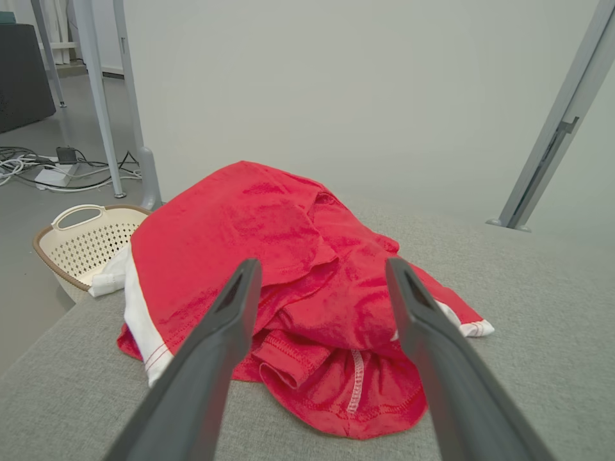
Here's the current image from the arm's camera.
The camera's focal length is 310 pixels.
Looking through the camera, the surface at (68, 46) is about 299.8 centimetres away.
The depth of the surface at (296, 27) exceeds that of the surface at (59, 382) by 45.8 centimetres.
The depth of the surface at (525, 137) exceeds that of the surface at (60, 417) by 46.3 centimetres.
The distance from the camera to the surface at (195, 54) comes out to 74.5 centimetres.
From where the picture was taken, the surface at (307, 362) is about 19.3 centimetres away.
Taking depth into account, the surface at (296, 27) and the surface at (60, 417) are 72.8 centimetres apart.
